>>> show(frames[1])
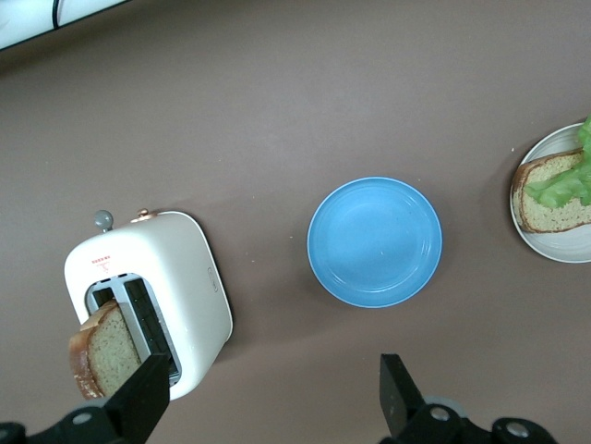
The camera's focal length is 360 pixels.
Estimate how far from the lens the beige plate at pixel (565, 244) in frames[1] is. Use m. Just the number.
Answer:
0.527
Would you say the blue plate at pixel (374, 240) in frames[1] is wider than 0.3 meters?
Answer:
No.
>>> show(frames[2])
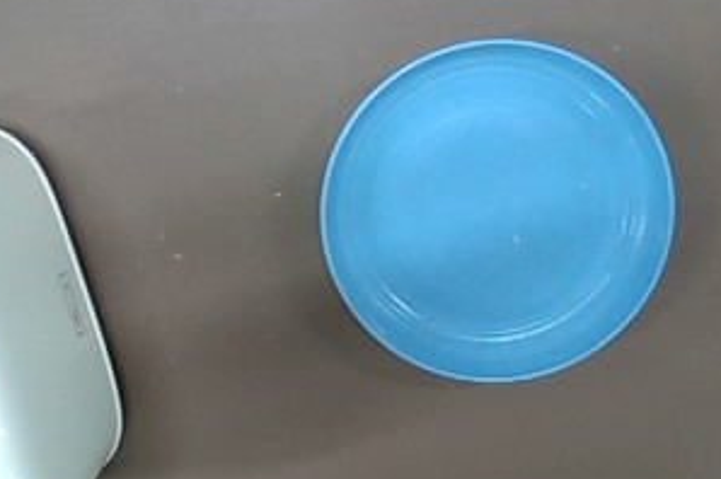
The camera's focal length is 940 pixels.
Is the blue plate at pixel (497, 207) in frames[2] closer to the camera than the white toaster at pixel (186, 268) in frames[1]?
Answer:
No.
